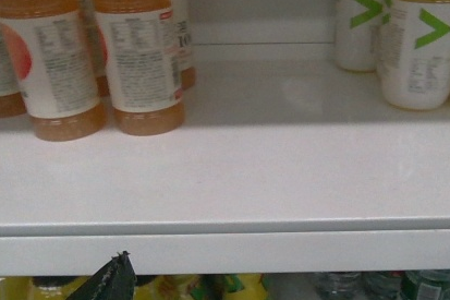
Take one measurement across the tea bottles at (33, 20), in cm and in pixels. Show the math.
Physical size ≈ 5.8 cm
Edges: (1, 31), (77, 7)
Size in the image = √((77 - 1)² + (31 - 7)²) = 80 px
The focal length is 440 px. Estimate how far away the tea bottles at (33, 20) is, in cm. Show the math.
Distance from the camera = focal length · physical size / size in the image = 440 · 5.8 / 80 = 31.9 cm
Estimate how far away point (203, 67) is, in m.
0.544
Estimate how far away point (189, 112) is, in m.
0.426
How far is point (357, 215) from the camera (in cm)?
28.0
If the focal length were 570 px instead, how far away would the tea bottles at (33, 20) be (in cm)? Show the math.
Distance from the camera = focal length · physical size / size in the image = 570 · 5.8 / 80 = 41.3 cm
